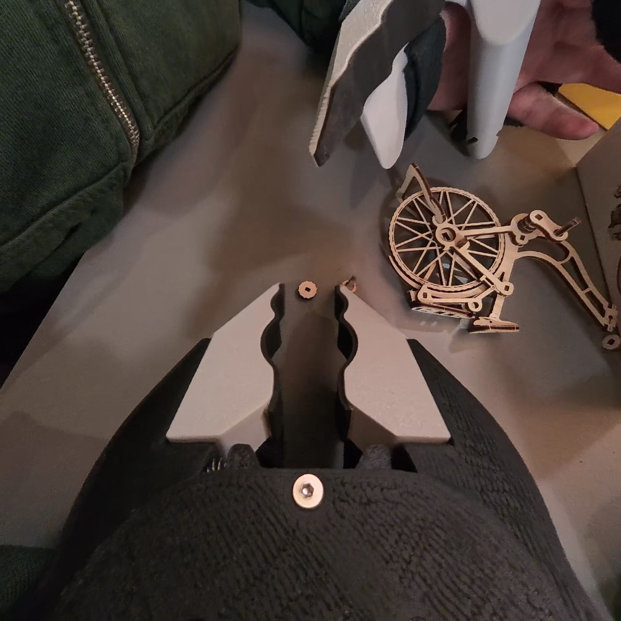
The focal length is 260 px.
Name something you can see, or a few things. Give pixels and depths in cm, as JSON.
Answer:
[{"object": "part-built wooden bicycle model", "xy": [463, 255], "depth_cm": 14.7}, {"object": "small toothed wooden washer", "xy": [308, 289], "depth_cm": 15.4}]

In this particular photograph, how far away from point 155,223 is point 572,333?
26.2 centimetres

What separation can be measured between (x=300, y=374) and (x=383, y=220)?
0.112 metres

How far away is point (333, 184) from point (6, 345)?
0.216 m

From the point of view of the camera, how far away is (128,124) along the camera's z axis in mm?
125

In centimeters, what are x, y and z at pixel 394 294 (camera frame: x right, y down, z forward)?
(5.1, -1.0, 15.7)

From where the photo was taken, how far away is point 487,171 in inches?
7.24

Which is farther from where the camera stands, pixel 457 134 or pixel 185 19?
pixel 457 134

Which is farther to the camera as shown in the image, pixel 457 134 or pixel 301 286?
pixel 457 134

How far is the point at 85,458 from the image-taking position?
129 mm

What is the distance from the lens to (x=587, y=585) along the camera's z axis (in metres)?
0.117

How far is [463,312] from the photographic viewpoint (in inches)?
5.54

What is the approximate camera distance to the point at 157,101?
13.5 cm

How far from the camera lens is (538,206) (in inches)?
6.94

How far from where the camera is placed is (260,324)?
0.102 m

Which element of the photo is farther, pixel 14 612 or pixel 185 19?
pixel 185 19

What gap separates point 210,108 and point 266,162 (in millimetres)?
67

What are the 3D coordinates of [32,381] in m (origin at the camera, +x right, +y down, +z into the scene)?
(-0.148, 0.038, 0.139)
